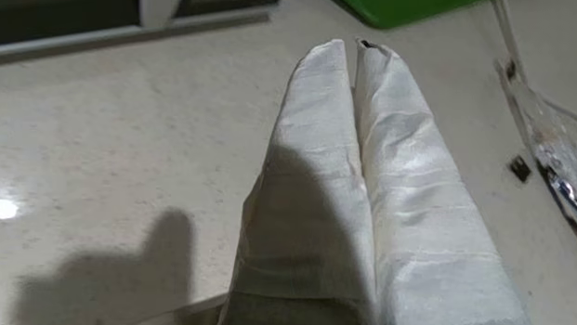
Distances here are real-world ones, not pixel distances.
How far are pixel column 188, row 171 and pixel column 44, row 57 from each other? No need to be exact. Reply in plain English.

My estimate is 14 cm.

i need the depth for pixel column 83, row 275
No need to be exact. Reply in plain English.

Roughly 40 cm from the viewpoint.

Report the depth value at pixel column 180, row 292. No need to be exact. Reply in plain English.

The depth is 41 cm.

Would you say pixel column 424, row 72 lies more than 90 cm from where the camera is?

no

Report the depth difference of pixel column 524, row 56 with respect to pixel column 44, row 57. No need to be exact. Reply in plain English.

The gap is 10 cm.

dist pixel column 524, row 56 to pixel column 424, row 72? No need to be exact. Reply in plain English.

I'd say 11 cm.

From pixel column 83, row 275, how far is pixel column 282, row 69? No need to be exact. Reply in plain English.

Roughly 22 cm in a straight line.

